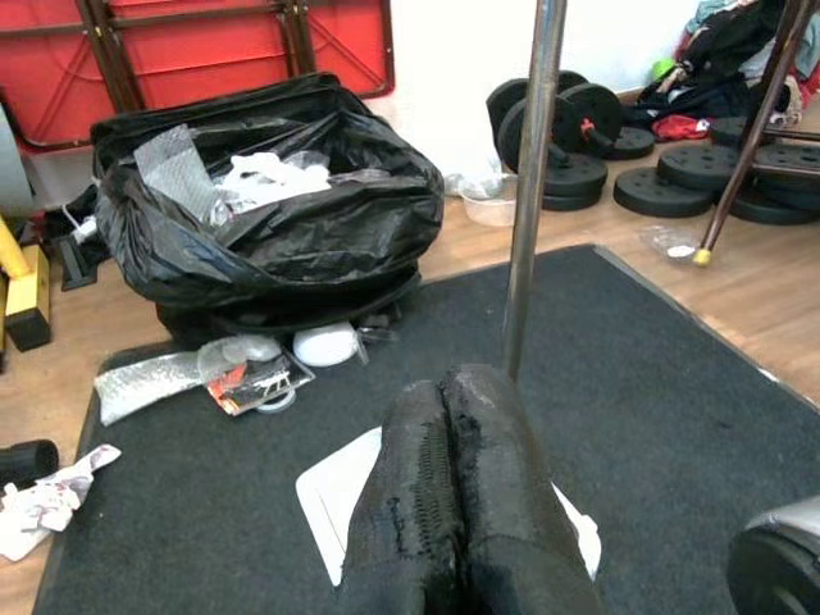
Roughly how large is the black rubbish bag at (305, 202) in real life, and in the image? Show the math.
Real size ≈ 48.6 cm
Edge pixels: (107, 245), (438, 174)
Apparent size = sqrt((438 - 107)^2 + (245 - 174)^2) = 339 px
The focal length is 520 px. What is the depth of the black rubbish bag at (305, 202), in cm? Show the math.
Distance from the camera = focal length * real size / apparent size = 520 * 48.6 / 339 = 74.5 cm
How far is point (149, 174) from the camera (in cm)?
74.8
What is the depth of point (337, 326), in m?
0.801
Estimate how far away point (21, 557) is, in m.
0.584
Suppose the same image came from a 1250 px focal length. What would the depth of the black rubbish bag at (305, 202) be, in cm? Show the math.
Distance from the camera = focal length * real size / apparent size = 1250 * 48.6 / 339 = 179.2 cm
